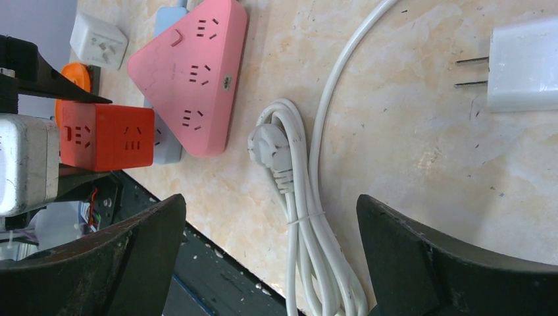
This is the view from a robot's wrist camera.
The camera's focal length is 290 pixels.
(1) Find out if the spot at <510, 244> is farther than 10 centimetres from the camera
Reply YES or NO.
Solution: YES.
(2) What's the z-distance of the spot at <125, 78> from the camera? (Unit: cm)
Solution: Approximately 43.9 centimetres.
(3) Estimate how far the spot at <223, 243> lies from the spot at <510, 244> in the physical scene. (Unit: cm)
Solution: approx 23.3 centimetres
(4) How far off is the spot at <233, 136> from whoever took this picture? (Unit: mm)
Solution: It's about 286 millimetres away.
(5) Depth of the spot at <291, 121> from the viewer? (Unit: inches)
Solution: It's 8.5 inches away.
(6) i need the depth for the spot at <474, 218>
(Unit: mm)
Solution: Close to 163 millimetres.
